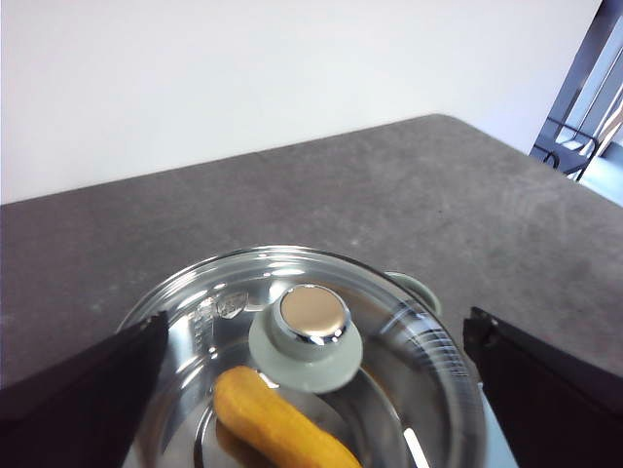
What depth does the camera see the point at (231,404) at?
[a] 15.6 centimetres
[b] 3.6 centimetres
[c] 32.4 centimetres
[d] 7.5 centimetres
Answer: [c] 32.4 centimetres
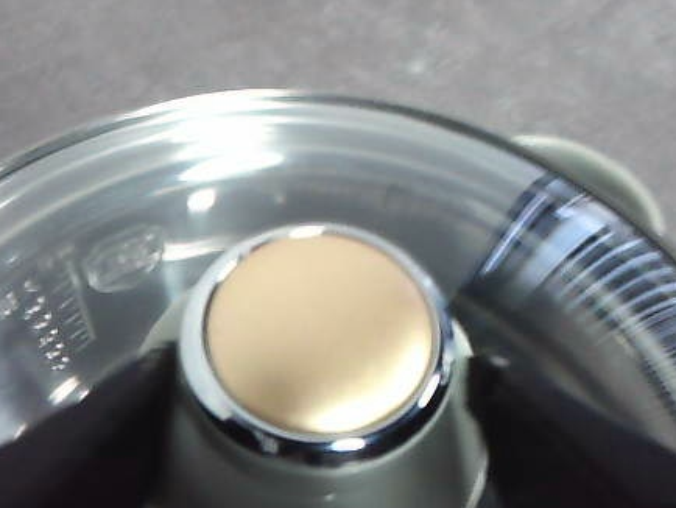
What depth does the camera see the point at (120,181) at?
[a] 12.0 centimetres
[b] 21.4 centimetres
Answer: [b] 21.4 centimetres
